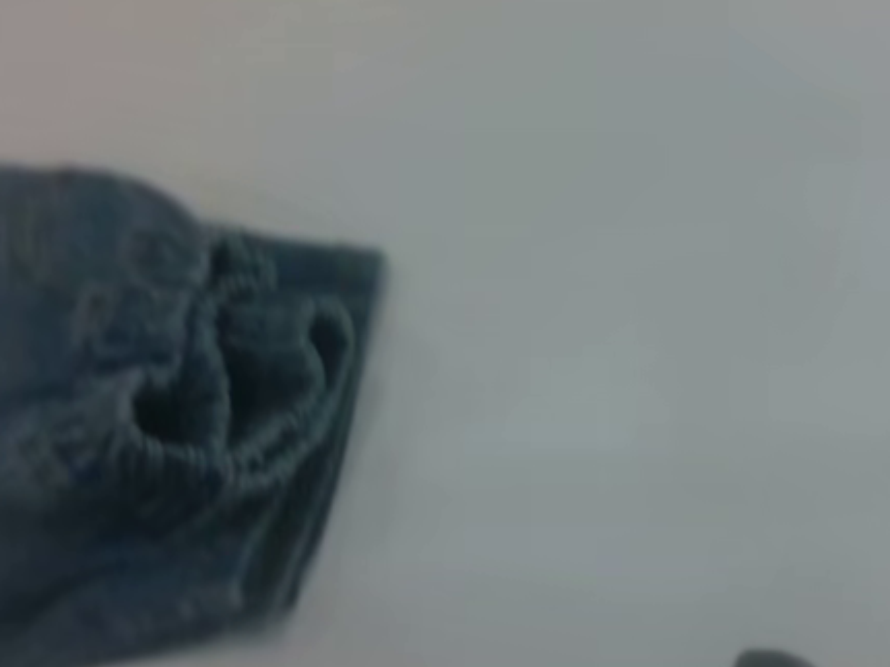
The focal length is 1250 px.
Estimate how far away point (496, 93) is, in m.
0.630
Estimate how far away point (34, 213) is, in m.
0.524
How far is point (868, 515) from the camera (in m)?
0.478
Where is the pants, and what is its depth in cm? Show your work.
Position in the image: (58, 556)
Endpoints: (159, 193), (159, 651)
Apparent span = 651 - 193 = 458 px
Actual span ≈ 18.2 cm
Depth = focal length × actual span / apparent span = 1250 × 18.2 / 458 = 49.7 cm
